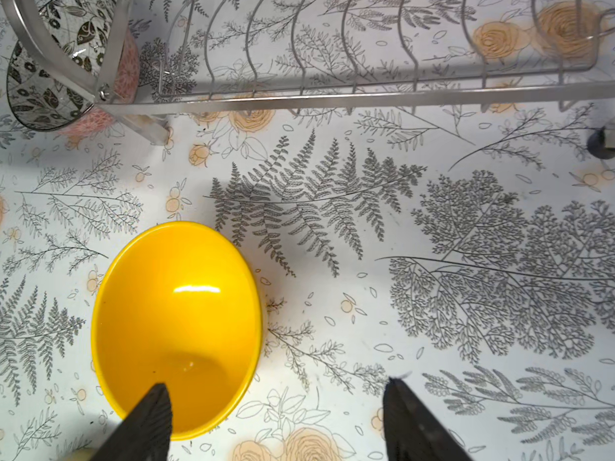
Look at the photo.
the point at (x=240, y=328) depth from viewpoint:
22.9cm.
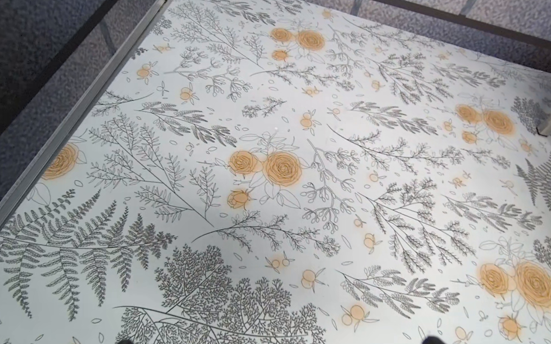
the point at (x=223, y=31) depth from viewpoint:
39.5cm.
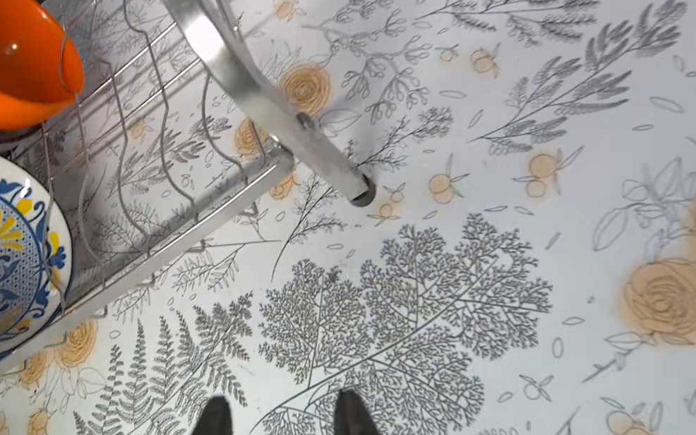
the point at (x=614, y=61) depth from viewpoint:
24.3cm.
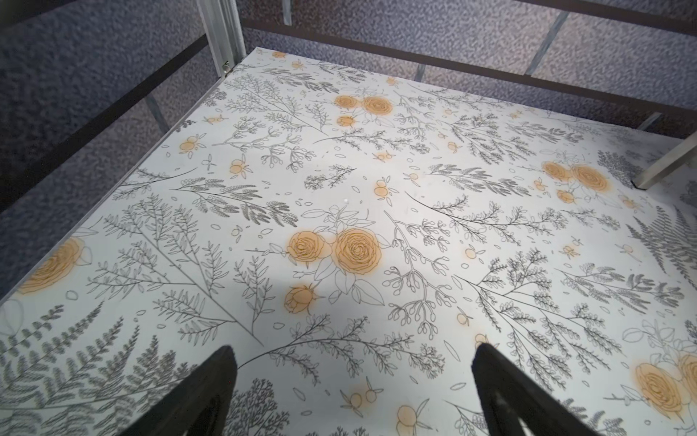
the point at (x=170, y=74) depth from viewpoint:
30.5cm.
